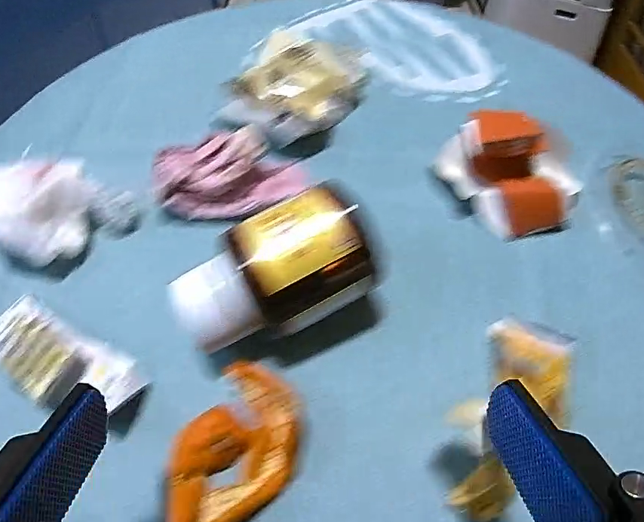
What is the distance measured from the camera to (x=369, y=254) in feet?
0.50

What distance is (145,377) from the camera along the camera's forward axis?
0.17 metres

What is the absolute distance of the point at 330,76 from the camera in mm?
230

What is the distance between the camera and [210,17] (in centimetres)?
30.1

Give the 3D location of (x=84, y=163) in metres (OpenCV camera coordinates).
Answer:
(-0.127, -0.053, 0.223)

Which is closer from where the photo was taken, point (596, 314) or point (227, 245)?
point (227, 245)

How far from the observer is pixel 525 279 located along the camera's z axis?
7.54 inches

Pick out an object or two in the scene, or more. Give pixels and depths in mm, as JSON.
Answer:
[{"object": "yellow wrapper", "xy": [532, 367], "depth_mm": 149}, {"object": "crumpled orange snack wrapper", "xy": [234, 457], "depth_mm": 146}, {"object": "white crumpled plastic bag", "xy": [35, 216], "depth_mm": 176}, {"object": "pink crumpled wrapper", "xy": [223, 171], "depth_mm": 194}]

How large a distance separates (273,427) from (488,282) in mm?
108

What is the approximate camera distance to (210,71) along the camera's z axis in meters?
0.26

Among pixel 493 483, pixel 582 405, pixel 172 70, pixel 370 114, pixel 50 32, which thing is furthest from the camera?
pixel 50 32

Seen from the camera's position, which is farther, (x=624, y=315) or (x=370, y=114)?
(x=370, y=114)

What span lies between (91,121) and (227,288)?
0.554 feet

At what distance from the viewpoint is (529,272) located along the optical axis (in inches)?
7.62

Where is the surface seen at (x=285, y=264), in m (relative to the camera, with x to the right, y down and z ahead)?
(-0.011, 0.001, 0.145)

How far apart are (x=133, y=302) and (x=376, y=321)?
10.0cm

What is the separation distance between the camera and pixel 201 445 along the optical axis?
0.14 meters

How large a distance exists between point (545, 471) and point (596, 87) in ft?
0.98
